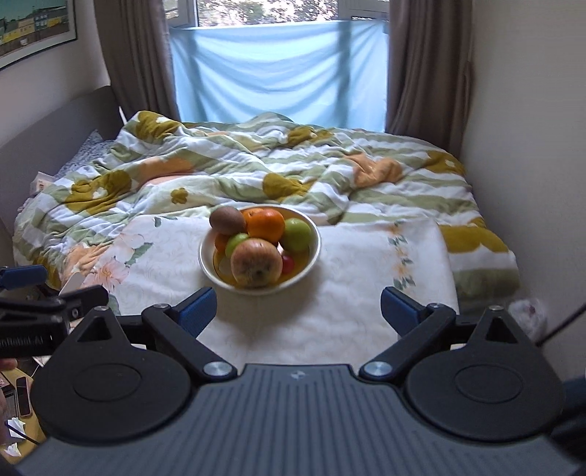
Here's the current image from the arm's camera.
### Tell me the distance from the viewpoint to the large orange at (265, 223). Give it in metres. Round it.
0.39

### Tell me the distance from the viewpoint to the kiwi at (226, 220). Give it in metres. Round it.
0.41

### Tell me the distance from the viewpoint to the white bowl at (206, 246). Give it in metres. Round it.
0.43

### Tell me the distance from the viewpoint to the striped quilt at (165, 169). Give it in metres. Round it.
0.97

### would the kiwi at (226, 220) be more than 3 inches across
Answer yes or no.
no

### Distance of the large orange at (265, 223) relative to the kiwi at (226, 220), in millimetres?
64

